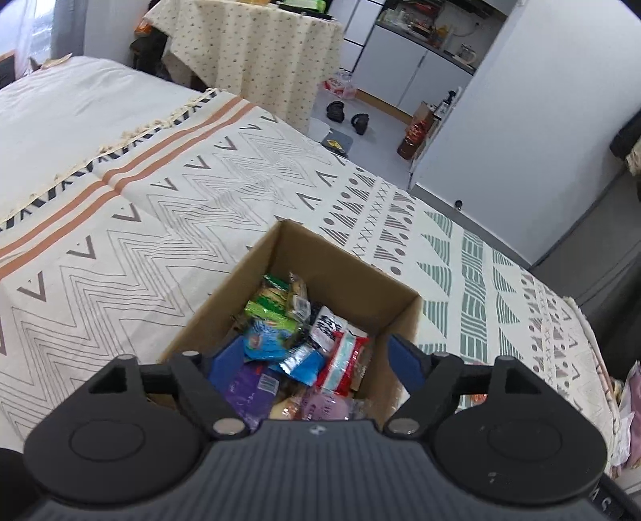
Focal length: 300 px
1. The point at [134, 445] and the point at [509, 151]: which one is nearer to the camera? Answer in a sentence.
Of the point at [134, 445] and the point at [509, 151], the lower depth value goes to the point at [134, 445].
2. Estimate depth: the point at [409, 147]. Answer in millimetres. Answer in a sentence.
The depth at the point at [409, 147] is 1723 mm.
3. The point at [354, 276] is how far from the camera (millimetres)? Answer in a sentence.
The point at [354, 276] is at a depth of 278 mm.
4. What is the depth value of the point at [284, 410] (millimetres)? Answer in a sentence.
From the lens, the point at [284, 410] is about 215 mm away.
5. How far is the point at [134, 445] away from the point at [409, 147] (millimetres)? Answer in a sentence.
The real-world distance between the point at [134, 445] and the point at [409, 147] is approximately 1961 mm.
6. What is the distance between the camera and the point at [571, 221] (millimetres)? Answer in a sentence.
The camera is separated from the point at [571, 221] by 1195 mm.
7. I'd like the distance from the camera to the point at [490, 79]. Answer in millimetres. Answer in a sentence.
The point at [490, 79] lies at roughly 1014 mm from the camera.
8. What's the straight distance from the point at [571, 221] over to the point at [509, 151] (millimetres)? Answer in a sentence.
The segment joining the point at [571, 221] and the point at [509, 151] has a length of 554 mm.
